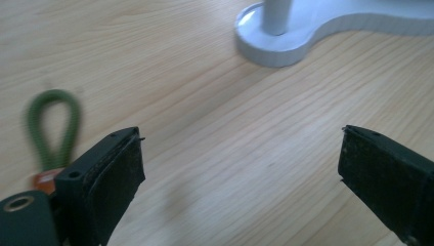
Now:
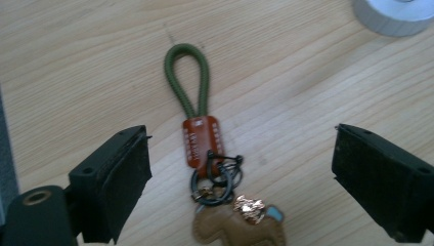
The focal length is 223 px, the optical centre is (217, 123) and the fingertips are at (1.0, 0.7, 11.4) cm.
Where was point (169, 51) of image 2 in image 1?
[36, 98]
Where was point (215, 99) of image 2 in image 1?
[82, 148]
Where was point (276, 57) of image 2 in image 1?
[157, 96]
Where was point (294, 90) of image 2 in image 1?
[172, 129]
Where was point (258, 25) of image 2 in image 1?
[142, 65]
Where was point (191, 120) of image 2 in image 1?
[42, 175]
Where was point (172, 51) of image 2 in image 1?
[40, 98]
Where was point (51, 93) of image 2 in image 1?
out of view
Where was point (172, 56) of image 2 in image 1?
[39, 104]
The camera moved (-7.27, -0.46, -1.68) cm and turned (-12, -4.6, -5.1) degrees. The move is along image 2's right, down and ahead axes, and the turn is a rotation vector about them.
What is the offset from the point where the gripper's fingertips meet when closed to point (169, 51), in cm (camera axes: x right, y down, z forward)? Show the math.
In image 1: (36, 98)
Lens distortion: small
Corrected for the turn = (36, 98) rotated by (12, 4.6, 5.1) degrees = (60, 36)
Parallax in x = 60 - 169 = -109 px
Pixels from centre = 60 - 217 = -157 px
Depth = (focal length * move right - pixels from centre * move ahead) / parallax = (223 * (-7.27) - (-157) * (-1.68)) / (-109) = (-1621.21 - 263.76) / (-109) = -1884.97 / (-109) = 17.3 cm
Right of the camera = (x - centre x) * depth / focal length = (169 - 217) * 17.3 / 223 = -3.7 cm
Down from the camera = (y - centre y) * depth / focal length = (51 - 123) * 17.3 / 223 = -5.6 cm
From the fingertips = (right, down, depth) - fingertips = (-3.7, -5.6, 17.3) - (1.0, 0.7, 11.4) = (-4.7, -6.3, 5.9) cm
Between the fingers? no
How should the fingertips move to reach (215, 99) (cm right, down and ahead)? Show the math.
In image 1: (82, 148)
Lens distortion: small
Corrected for the turn = (82, 148) rotated by (12, 4.6, 5.1) degrees = (105, 90)
Parallax in x = 105 - 215 = -110 px
Pixels from centre = 105 - 217 = -112 px
Depth = (focal length * move right - pixels from centre * move ahead) / parallax = (223 * (-7.27) - (-112) * (-1.68)) / (-110) = (-1621.21 - 188.16) / (-110) = -1809.37 / (-110) = 16.4 cm
Right of the camera = (x - centre x) * depth / focal length = (215 - 217) * 16.4 / 223 = -0.1 cm
Down from the camera = (y - centre y) * depth / focal length = (99 - 123) * 16.4 / 223 = -1.8 cm
From the fingertips = (right, down, depth) - fingertips = (-0.1, -1.8, 16.4) - (1.0, 0.7, 11.4) = (-1.1, -2.5, 5.0) cm
Between the fingers? no
